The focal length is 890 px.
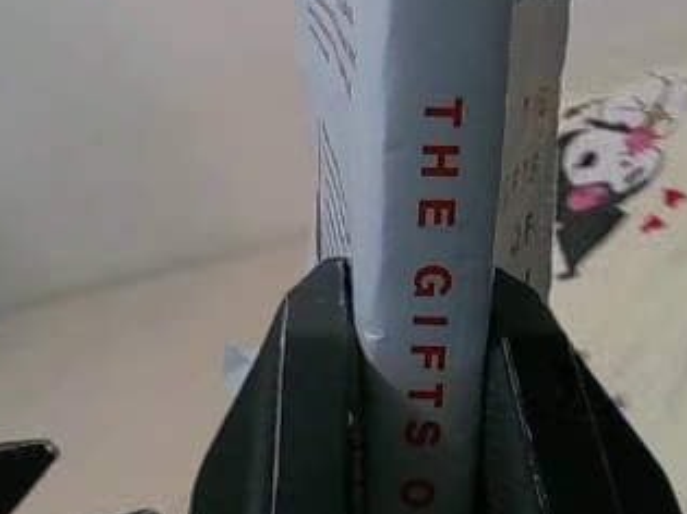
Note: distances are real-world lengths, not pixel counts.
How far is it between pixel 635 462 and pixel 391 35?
0.040m

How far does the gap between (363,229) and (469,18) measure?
21mm

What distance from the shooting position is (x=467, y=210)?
0.254ft

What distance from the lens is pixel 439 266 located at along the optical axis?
7.8 centimetres

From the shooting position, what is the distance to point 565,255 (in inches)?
30.85

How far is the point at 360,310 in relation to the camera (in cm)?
8.2

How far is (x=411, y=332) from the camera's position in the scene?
0.264ft

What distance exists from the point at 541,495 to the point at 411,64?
0.118 feet

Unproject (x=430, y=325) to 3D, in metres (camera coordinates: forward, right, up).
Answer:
(0.080, 0.008, -0.006)

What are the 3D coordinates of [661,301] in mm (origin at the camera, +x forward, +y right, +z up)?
(670, 236, -32)

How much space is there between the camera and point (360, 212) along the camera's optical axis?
8.0 cm

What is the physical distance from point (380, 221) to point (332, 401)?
16 millimetres

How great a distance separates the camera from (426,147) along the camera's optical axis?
0.076 metres

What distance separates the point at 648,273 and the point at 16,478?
0.537m

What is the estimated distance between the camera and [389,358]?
8.2 cm

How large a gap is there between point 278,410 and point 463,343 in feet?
0.058

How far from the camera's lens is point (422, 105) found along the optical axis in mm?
75

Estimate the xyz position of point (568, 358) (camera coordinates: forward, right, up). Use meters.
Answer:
(0.082, 0.020, -0.009)
